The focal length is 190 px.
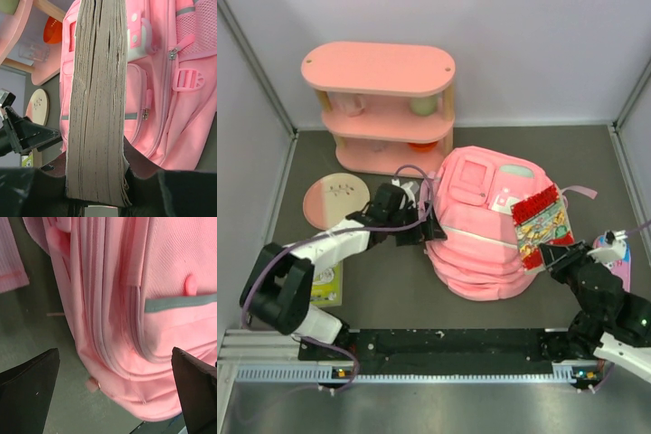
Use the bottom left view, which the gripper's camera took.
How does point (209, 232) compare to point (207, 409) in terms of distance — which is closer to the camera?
point (207, 409)

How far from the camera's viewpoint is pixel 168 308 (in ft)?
0.495

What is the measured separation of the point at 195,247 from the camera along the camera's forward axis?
0.156m

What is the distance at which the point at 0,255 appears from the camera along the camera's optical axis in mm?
145

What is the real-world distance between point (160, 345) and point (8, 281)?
0.131 meters

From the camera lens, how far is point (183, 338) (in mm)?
178

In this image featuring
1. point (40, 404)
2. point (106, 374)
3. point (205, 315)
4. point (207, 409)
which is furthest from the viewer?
point (205, 315)

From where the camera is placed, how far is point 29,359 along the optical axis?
18.2 cm

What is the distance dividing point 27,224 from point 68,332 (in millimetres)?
99

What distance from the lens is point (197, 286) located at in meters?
0.172

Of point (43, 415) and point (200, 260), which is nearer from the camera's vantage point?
point (43, 415)

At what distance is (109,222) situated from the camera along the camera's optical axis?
0.352 feet

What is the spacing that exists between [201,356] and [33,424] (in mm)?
182

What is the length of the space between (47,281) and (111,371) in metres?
0.096

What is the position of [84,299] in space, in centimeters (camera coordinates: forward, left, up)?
(13.2, 1.6, 1.7)

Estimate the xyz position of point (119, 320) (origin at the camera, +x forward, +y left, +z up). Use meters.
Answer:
(0.142, -0.008, 0.004)

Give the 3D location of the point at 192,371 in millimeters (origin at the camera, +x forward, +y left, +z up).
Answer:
(106, -47, -26)

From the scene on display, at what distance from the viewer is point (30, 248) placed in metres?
0.156

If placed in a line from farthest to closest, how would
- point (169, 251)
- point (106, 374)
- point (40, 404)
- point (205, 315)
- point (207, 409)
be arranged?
1. point (205, 315)
2. point (106, 374)
3. point (169, 251)
4. point (40, 404)
5. point (207, 409)

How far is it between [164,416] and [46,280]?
0.178m

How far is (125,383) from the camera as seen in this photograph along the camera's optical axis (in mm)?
166

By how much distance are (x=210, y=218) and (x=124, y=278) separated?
97 millimetres

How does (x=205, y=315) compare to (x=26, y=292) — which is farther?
(x=205, y=315)
